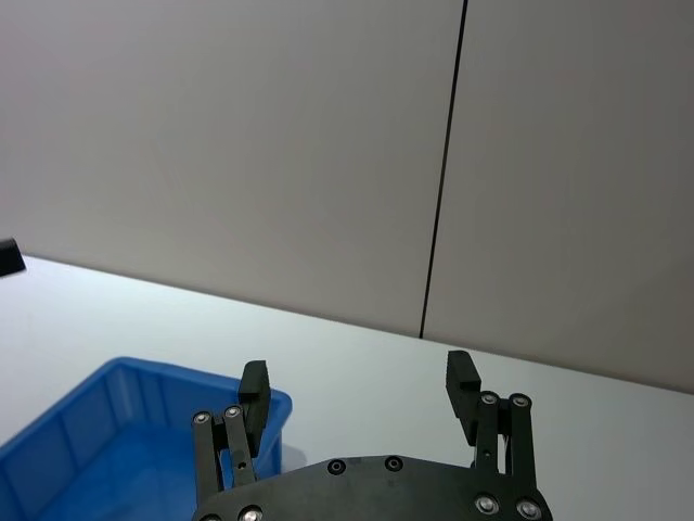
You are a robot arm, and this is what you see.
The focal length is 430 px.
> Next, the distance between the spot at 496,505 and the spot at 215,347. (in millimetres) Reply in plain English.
Straight-line distance, the spot at 496,505 to the spot at 215,347: 479 mm.
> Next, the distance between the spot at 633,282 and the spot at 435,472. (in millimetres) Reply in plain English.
Straight-line distance, the spot at 633,282 to the spot at 435,472: 462 mm.
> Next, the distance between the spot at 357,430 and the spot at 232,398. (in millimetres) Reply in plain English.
Straight-line distance, the spot at 357,430 to the spot at 232,398: 130 mm.
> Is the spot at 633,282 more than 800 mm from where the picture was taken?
No
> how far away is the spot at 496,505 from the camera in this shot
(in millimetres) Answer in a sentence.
Relative to the camera, the spot at 496,505 sits at a depth of 94 mm.
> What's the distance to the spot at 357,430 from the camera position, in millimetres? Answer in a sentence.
The distance from the camera to the spot at 357,430 comes out to 418 mm.
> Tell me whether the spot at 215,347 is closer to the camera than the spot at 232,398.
No
